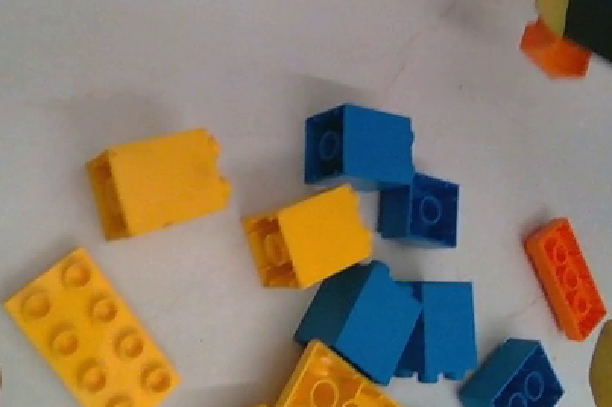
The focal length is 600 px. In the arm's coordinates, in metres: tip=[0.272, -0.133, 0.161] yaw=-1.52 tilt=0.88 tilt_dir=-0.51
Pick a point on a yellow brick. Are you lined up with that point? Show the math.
Yellow brick: at (72, 313)
Spot straight below the gripper: (79, 322)
Offset right in the image ≈ -0.003 m
Offset up in the image ≈ 0.003 m
Image right, in the arm's axes = (cos(yaw), sin(yaw)) = (cos(-1.52), sin(-1.52)) = (0.051, -0.999)
Image up, in the arm's axes = (-sin(yaw), cos(yaw)) = (0.999, 0.051)
Move = offset right · image right + offset up · image up = -0.003 · (0.051, -0.999) + 0.003 · (0.999, 0.051) = (0.003, 0.003) m
New position = tip + move = (0.272, -0.133) + (0.003, 0.003) = (0.275, -0.130) m
Distance to move = √(0.003² + 0.003²) = 0.004 m
Lined up (within 0.02 m)? 0.004 < 0.02, so yes
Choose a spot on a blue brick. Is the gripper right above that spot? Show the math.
Blue brick: at (362, 313)
Spot straight below the gripper: (79, 322)
Offset right in the image ≈ 0.107 m
Offset up in the image ≈ 0.001 m
Image right, in the arm's axes = (cos(yaw), sin(yaw)) = (cos(-1.52), sin(-1.52)) = (0.051, -0.999)
Image up, in the arm's axes = (-sin(yaw), cos(yaw)) = (0.999, 0.051)
Move = offset right · image right + offset up · image up = 0.107 · (0.051, -0.999) + 0.001 · (0.999, 0.051) = (0.006, -0.107) m
New position = tip + move = (0.272, -0.133) + (0.006, -0.107) = (0.278, -0.240) m
Distance to move = √(0.006² + (-0.107)²) = 0.107 m
Lined up (within 0.02 m)? 0.107 ≥ 0.02, so no
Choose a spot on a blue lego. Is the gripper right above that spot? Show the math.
Blue lego: at (514, 391)
Spot straight below the gripper: (79, 322)
Offset right in the image ≈ 0.209 m
Offset up in the image ≈ -0.040 m
Image right, in the arm's axes = (cos(yaw), sin(yaw)) = (cos(-1.52), sin(-1.52)) = (0.051, -0.999)
Image up, in the arm's axes = (-sin(yaw), cos(yaw)) = (0.999, 0.051)
Move = offset right · image right + offset up · image up = 0.209 · (0.051, -0.999) + (-0.040) · (0.999, 0.051) = (-0.029, -0.211) m
New position = tip + move = (0.272, -0.133) + (-0.029, -0.211) = (0.243, -0.344) m
Distance to move = √((-0.029)² + (-0.211)²) = 0.213 m
Lined up (within 0.02 m)? 0.213 ≥ 0.02, so no
